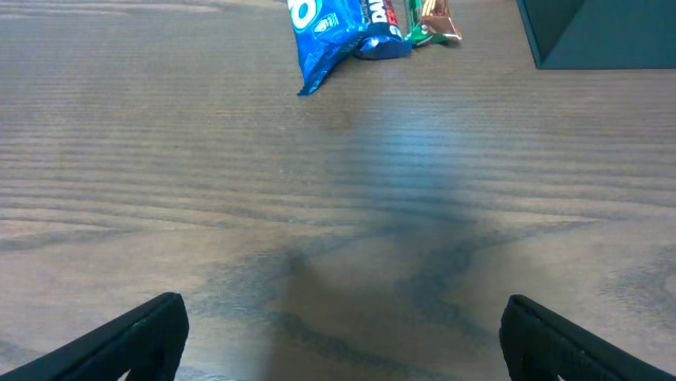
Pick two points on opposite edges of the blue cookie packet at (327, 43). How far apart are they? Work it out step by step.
Real span ≈ 3.8 cm
Edges: (298, 47), (360, 40)
Span in the image = sqrt((360 - 298)^2 + (47 - 40)^2) = 62 px
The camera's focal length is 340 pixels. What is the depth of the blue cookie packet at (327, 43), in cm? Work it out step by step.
Distance from the camera = focal length * real span / span in the image = 340 * 3.8 / 62 = 20.8 cm
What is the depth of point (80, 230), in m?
0.191
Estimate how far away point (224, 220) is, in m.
0.190
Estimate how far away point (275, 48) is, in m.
0.245
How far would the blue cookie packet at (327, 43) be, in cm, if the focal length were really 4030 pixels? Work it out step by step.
Distance from the camera = focal length * real span / span in the image = 4030 * 3.8 / 62 = 247.0 cm
